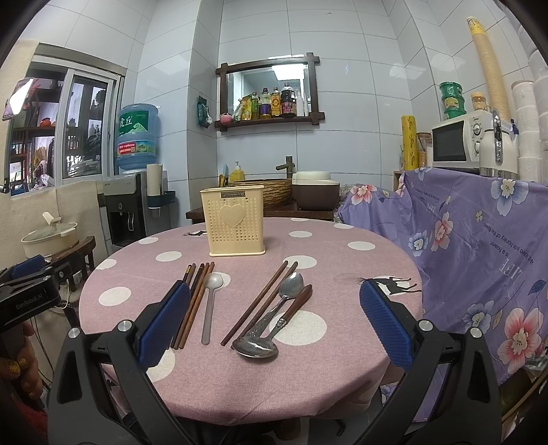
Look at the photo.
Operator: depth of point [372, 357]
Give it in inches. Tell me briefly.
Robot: Estimated at 6.7 inches.
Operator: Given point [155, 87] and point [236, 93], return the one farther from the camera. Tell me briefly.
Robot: I think point [236, 93].
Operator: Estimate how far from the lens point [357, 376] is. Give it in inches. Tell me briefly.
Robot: 6.0 inches or so.
